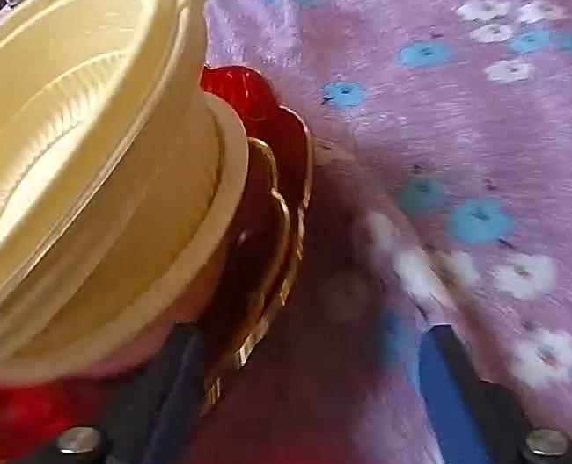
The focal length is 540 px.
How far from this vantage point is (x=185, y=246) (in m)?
0.138

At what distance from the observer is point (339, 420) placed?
0.498ft

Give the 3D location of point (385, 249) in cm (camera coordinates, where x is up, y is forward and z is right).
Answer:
(-0.5, 16.0, 2.9)

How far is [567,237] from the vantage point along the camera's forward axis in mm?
163

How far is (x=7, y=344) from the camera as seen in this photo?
0.111 meters

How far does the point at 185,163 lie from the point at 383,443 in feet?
0.306

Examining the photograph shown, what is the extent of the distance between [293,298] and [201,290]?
45 millimetres

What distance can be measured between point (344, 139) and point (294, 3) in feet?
0.405

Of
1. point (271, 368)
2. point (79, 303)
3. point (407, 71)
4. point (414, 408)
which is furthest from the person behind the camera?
point (407, 71)

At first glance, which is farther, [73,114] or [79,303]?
[73,114]

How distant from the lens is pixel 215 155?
0.151 meters

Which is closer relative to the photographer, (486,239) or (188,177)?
(188,177)

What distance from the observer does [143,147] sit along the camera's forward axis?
111 millimetres

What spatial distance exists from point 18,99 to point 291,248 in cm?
13.4

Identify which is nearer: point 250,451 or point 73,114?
point 250,451

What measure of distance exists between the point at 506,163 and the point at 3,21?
20.8cm

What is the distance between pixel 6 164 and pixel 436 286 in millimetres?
174

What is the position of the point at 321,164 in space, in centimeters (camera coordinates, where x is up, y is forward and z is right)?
(2.4, 19.4, 1.3)

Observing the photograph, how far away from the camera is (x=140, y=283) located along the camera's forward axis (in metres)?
0.132

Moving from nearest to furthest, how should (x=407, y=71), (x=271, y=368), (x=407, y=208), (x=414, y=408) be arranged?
(x=414, y=408)
(x=271, y=368)
(x=407, y=208)
(x=407, y=71)

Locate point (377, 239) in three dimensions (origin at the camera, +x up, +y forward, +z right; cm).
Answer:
(-0.2, 16.3, 2.8)

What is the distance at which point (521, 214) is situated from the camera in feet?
0.576

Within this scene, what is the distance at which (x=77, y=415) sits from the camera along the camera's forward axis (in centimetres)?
16.4
